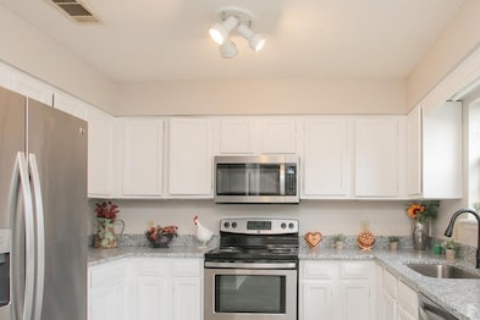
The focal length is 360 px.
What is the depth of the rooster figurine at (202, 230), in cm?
344.2
